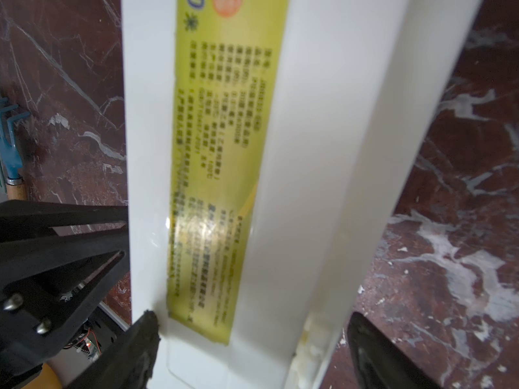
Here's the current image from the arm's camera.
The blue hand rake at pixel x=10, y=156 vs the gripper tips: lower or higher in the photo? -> Higher
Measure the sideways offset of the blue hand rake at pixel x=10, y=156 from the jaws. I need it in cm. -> Left by 36.3 centimetres
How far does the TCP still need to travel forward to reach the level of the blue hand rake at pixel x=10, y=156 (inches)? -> 9.9 inches
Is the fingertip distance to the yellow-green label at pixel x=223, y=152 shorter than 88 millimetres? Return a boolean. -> True
